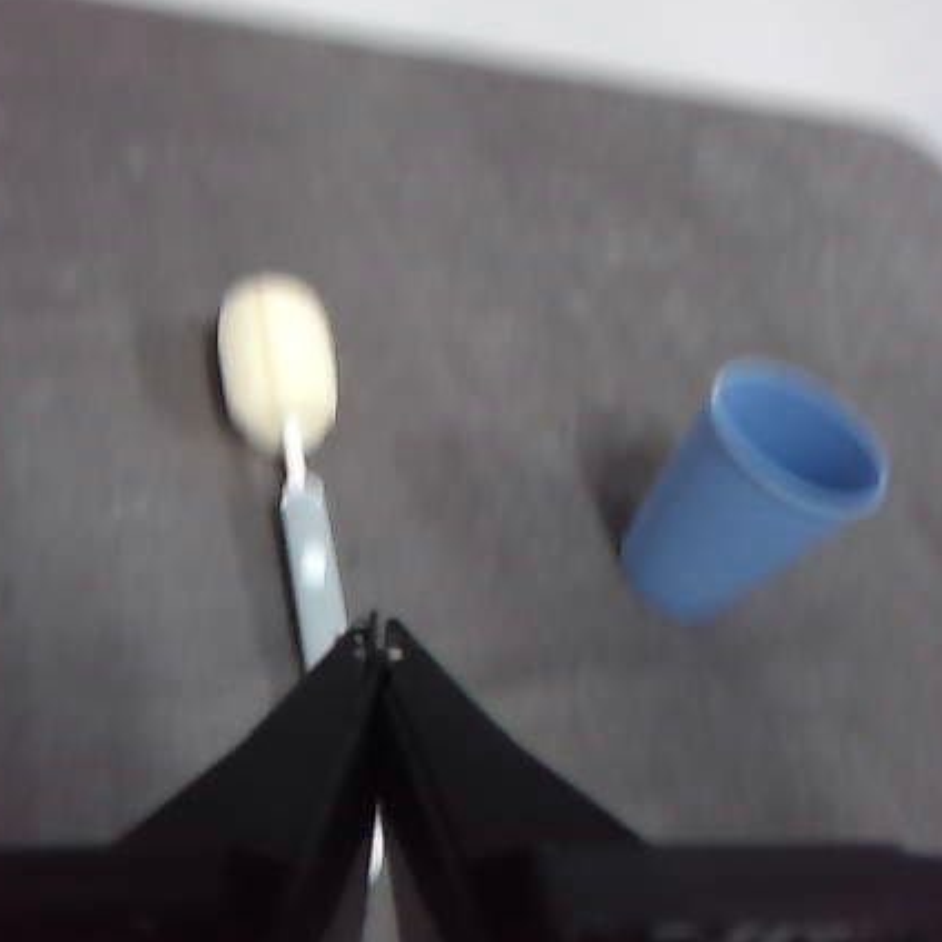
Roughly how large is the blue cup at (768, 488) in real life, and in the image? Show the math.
Physical span ~ 12.3 cm
Edge pixels: (692, 619), (827, 389)
Span in the image = sqrt((827 - 692)**2 + (619 - 389)**2) = 267 px
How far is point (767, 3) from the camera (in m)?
0.928
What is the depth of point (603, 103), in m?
0.904
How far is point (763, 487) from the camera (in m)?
0.409
